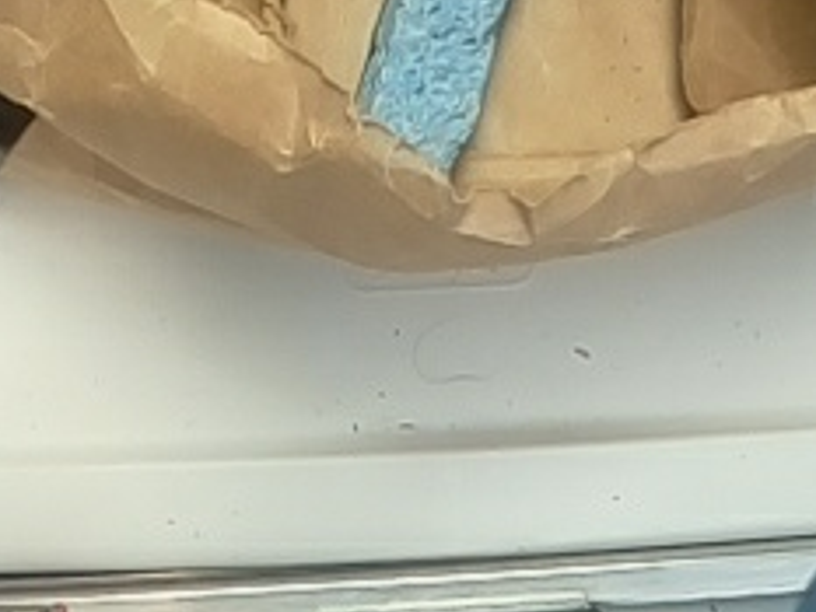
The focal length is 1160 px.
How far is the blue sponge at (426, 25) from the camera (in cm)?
28.3
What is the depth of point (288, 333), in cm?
28.8
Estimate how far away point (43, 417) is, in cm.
28.8
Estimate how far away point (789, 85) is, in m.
0.28
